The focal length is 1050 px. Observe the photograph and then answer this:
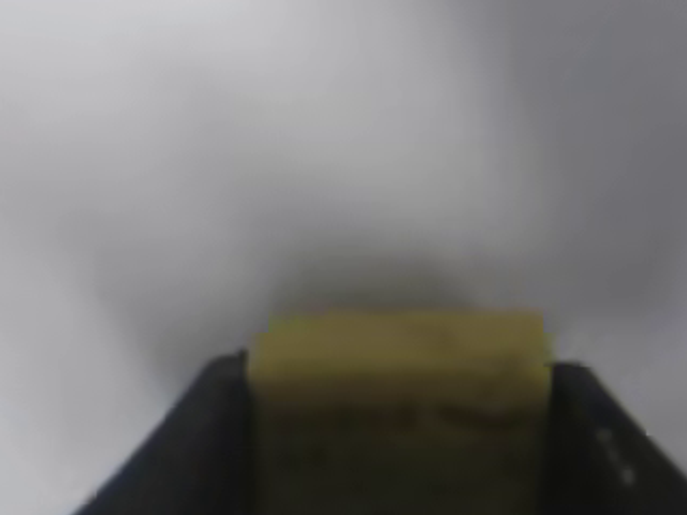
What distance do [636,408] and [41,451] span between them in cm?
9.0

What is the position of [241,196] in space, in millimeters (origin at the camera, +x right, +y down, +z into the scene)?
(-14, -9, 147)

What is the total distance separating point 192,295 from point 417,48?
0.160 feet

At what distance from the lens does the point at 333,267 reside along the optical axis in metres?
0.15

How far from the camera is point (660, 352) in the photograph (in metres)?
0.16

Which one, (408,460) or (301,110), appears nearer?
(408,460)

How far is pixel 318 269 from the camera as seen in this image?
0.15 metres

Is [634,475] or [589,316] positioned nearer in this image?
[634,475]

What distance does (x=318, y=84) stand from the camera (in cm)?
14.0

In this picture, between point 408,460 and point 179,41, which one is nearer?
point 408,460

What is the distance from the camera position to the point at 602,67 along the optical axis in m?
0.14

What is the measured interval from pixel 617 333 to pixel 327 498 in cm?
6.1

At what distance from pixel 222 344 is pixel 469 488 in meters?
0.06

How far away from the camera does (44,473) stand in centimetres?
16.8

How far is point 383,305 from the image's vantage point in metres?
0.15

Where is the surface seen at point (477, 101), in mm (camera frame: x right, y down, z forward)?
(18, -21, 140)

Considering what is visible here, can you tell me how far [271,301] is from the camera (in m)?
0.15

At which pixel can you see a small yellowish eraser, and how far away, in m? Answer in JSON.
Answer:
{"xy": [398, 432], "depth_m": 0.109}
